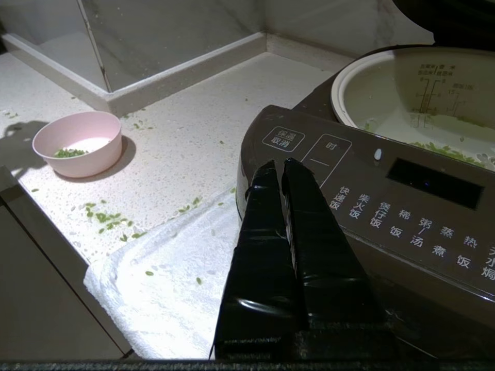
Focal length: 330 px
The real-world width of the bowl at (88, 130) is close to 12.1 centimetres.
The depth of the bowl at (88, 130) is 52.4 centimetres.
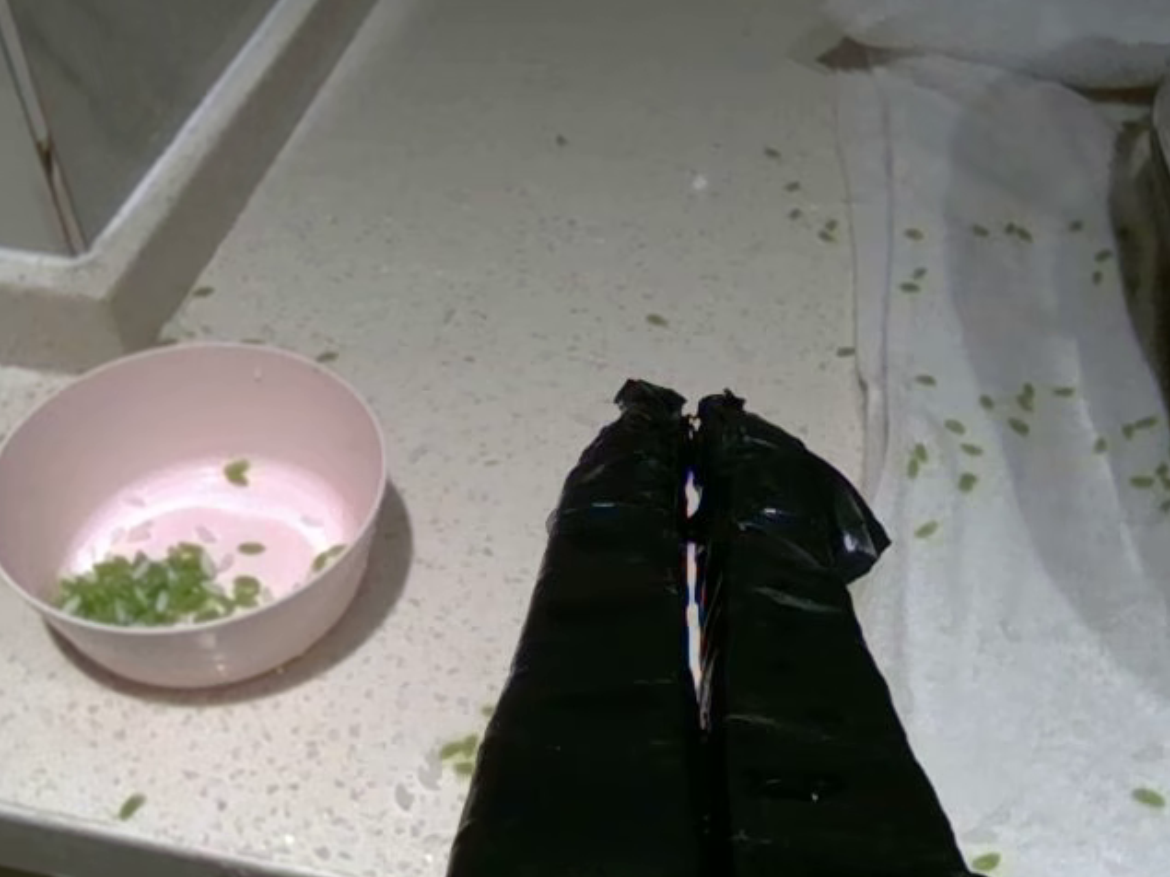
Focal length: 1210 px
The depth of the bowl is 41.3 centimetres.
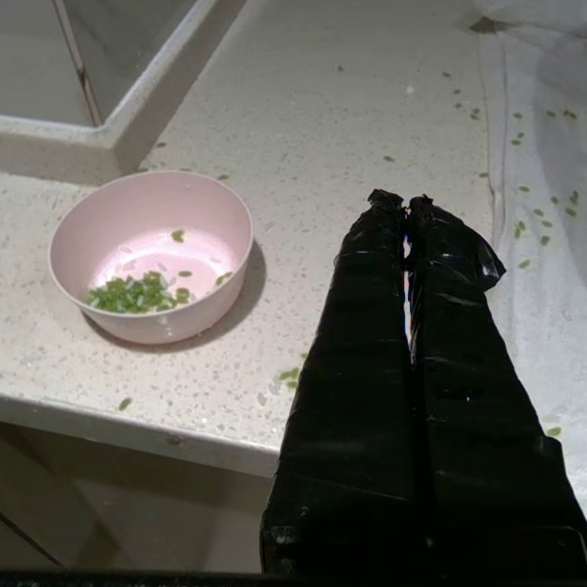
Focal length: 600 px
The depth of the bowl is 41.2 centimetres.
